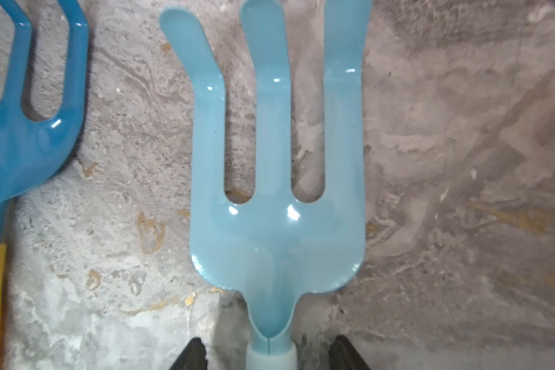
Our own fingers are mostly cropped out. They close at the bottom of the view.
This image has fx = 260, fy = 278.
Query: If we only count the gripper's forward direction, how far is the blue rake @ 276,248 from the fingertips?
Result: 0.7 inches.
